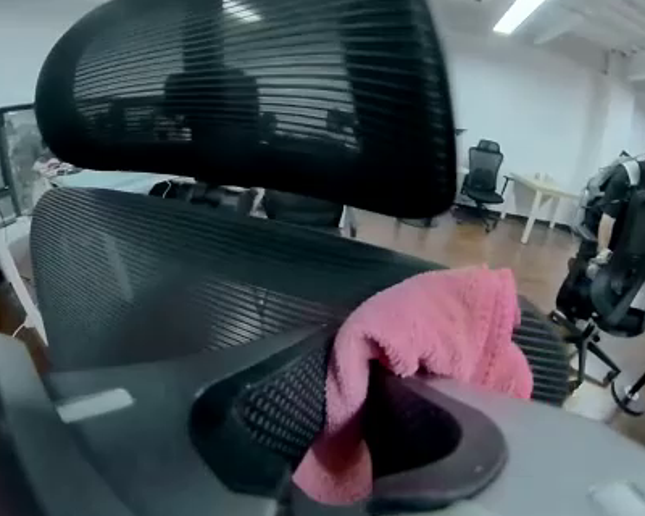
Query: If I'm looking through this camera, how far away is the point at (534,244)? Measure in feet.
Result: roughly 7.9 ft
Query: Checking: how far is the point at (540,274) from my camera right now? Measure in feet.
Result: roughly 6.1 ft
Query: between the point at (487,33) and the point at (226,295) which is further from camera
Result: the point at (487,33)
Query: Which is nearest the camera out of the point at (526,110) and the point at (332,336)?
Result: the point at (332,336)
Query: Tell me the distance from the camera to the point at (129,176). Measure in feet.
Result: roughly 4.1 ft
